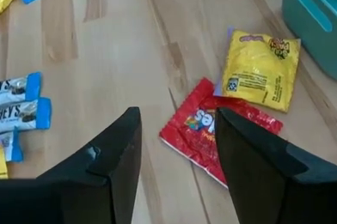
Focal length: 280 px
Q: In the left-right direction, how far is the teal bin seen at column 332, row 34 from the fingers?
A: 12.3 cm right.
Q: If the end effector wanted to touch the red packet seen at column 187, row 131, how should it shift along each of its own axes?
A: 1.6 cm right, 8.0 cm down, 12.1 cm forward.
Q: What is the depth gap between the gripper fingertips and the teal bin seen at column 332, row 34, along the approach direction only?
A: Approx. 11.5 cm.
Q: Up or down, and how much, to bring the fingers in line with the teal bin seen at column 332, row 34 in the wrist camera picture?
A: 1.0 cm up.
